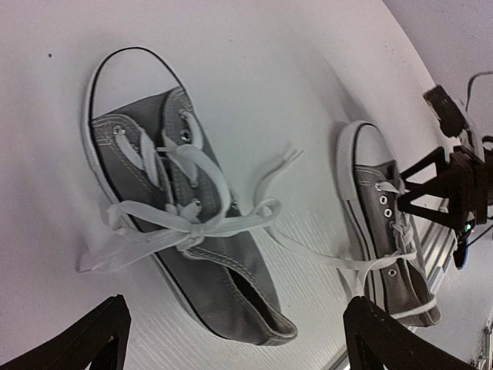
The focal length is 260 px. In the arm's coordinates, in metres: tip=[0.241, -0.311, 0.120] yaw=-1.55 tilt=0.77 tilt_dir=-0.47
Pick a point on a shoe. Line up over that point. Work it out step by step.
Shoe: at (370, 184)
Where the gripper would land: (189, 280)
Offset right in the picture ≈ 0.181 m
Offset up in the picture ≈ 0.079 m
Picture right, in the arm's axes = (cos(yaw), sin(yaw)) = (cos(-1.55), sin(-1.55)) = (0.021, -1.000)
Picture up, in the arm's axes = (-sin(yaw), cos(yaw)) = (1.000, 0.021)
Move = offset right * picture right + offset up * picture up = 0.181 * (0.021, -1.000) + 0.079 * (1.000, 0.021) = (0.083, -0.179) m
New position = tip + move = (0.241, -0.311) + (0.083, -0.179) = (0.324, -0.490) m
Distance to move = sqrt(0.083^2 + (-0.179)^2) = 0.197 m
Lined up already (within 0.02 m)? 0.197 >= 0.02, so no
